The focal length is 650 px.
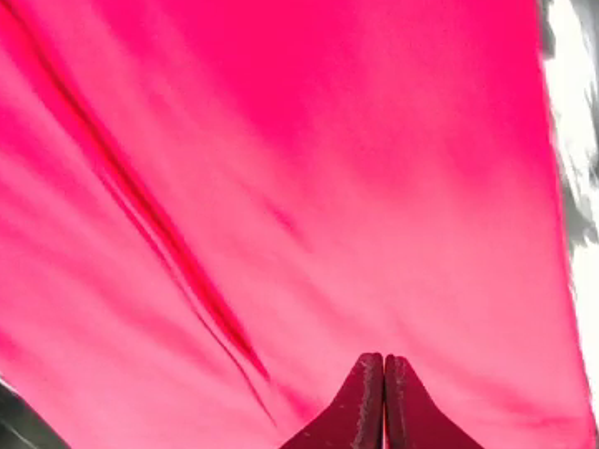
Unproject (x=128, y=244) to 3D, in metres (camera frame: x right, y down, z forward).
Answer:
(-0.054, 0.007, 0.216)

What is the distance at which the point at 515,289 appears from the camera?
19.5 centimetres

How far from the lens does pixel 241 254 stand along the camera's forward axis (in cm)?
20.9

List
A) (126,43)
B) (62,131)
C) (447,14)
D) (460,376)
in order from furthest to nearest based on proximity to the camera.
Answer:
(460,376), (62,131), (126,43), (447,14)

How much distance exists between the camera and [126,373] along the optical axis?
260 millimetres

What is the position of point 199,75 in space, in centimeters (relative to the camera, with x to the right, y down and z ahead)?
(-2.5, -3.8, 17.4)

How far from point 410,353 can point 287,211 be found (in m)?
0.07

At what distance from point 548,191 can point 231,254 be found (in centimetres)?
9.8

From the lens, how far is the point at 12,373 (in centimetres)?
27.5

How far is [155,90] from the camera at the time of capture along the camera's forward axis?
0.589 feet

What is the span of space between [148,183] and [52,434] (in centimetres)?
16.8

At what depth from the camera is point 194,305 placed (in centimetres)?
22.5

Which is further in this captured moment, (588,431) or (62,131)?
(588,431)

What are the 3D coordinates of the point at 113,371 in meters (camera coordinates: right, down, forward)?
(-0.072, 0.058, 0.261)

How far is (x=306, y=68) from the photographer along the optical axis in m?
0.17

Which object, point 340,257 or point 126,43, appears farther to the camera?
point 340,257

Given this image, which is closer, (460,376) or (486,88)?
(486,88)

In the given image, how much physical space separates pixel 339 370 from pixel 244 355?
3.5 centimetres

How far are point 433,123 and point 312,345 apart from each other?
95mm

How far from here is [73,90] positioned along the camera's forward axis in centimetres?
18.6

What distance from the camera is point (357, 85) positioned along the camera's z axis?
16.5 cm

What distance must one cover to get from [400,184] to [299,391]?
9.9 centimetres

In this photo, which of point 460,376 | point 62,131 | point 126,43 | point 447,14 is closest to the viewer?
point 447,14
